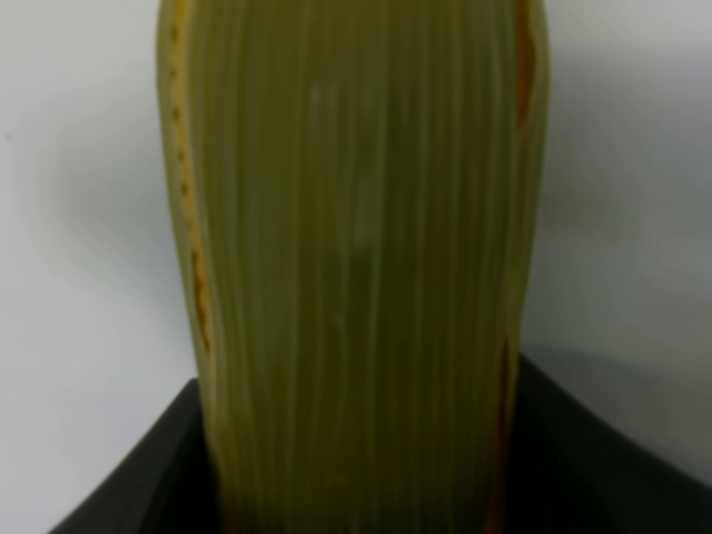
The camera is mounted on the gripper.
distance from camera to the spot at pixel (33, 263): 15 centimeters.
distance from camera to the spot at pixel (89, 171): 14 centimeters.
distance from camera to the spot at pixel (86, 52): 14 centimeters.
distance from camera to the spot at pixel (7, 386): 16 centimeters.
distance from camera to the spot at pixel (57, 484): 16 centimeters.
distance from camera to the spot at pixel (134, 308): 14 centimeters.
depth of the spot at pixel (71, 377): 15 centimeters.
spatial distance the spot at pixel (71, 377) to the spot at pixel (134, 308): 3 centimeters.
